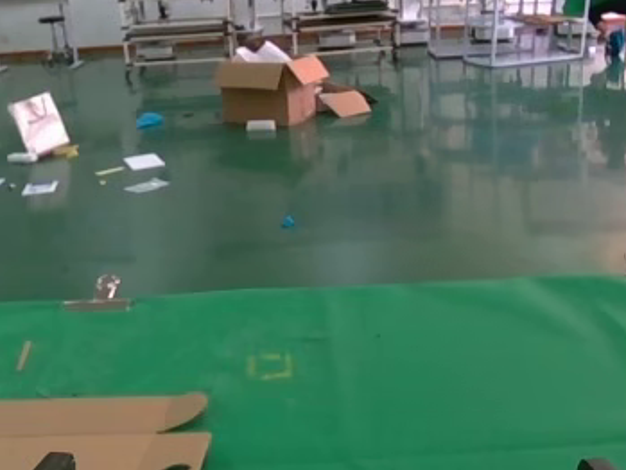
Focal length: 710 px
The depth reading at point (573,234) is 9.6 feet.
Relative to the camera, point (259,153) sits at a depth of 13.2 feet.
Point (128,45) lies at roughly 20.2 feet from the camera.
